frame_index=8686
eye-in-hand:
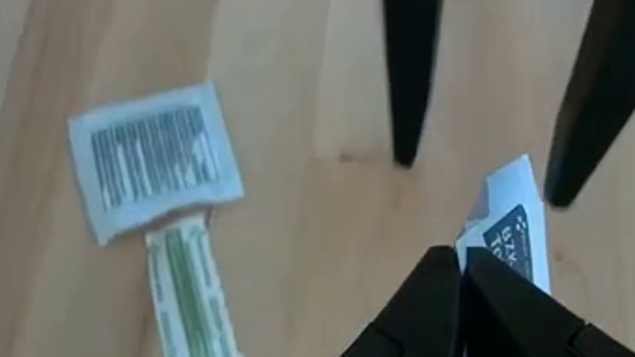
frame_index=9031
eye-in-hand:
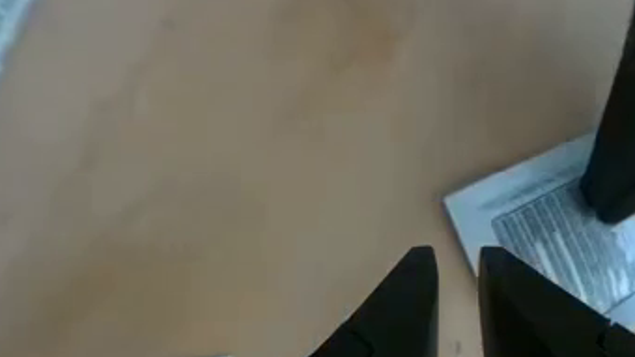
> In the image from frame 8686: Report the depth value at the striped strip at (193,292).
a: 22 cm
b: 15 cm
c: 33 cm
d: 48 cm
a
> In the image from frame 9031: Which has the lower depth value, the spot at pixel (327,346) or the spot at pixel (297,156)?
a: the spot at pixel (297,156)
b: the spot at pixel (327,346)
b
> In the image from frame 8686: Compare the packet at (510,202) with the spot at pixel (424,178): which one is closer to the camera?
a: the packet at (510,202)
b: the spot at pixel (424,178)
a
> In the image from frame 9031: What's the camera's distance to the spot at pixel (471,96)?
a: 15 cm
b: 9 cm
a
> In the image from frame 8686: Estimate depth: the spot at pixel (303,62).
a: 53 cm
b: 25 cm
b
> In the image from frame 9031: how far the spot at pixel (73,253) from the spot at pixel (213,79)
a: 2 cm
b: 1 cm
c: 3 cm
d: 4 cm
d
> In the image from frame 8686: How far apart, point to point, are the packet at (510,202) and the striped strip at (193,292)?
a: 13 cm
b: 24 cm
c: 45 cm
a
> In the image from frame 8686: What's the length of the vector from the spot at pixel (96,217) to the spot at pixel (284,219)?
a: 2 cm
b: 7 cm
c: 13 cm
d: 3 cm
b
